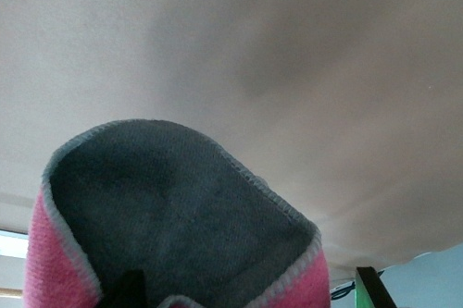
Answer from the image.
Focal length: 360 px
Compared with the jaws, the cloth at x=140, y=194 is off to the left.
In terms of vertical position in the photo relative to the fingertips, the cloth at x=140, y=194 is further up.
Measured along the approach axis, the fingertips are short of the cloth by 5 cm.
